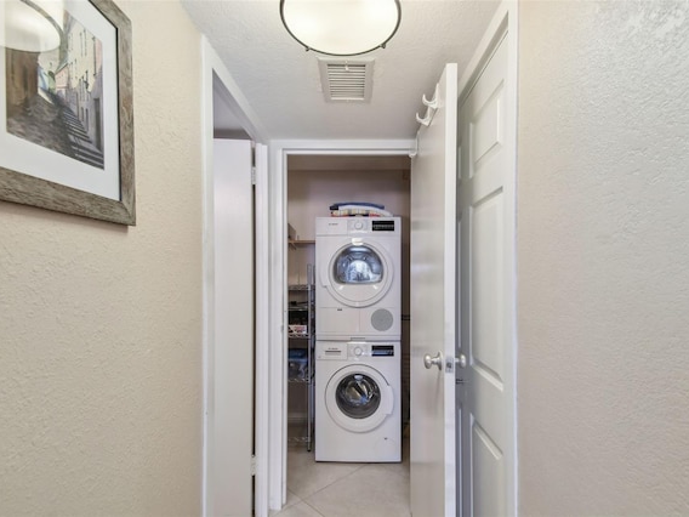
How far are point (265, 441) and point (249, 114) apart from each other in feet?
5.82

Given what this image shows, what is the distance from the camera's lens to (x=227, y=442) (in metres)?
1.84

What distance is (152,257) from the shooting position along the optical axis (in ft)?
2.90

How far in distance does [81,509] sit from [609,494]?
0.96 m

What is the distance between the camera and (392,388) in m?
2.48

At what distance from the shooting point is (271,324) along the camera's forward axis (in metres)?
2.00

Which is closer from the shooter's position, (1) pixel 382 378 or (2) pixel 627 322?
(2) pixel 627 322

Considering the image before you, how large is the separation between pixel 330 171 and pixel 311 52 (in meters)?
2.00

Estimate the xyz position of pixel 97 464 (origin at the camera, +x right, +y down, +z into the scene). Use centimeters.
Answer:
(-50, 42, 69)

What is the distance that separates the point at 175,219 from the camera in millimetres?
1001

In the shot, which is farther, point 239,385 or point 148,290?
point 239,385

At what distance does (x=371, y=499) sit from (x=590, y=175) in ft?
7.37

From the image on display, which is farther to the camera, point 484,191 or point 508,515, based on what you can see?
point 484,191

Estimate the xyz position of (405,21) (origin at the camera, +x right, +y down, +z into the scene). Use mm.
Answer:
(195, -749, 1048)

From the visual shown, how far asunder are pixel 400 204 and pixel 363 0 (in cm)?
240

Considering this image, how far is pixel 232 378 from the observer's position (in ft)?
6.10

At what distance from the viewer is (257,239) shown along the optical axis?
1954mm

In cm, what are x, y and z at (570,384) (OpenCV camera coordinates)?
(46, 25, 66)

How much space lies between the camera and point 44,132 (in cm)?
57

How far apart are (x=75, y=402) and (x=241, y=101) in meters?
1.33

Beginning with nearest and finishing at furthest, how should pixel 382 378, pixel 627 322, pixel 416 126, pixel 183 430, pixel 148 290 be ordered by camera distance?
1. pixel 627 322
2. pixel 148 290
3. pixel 183 430
4. pixel 416 126
5. pixel 382 378

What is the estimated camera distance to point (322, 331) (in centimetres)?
254

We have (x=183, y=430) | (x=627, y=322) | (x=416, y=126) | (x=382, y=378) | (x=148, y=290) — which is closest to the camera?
(x=627, y=322)
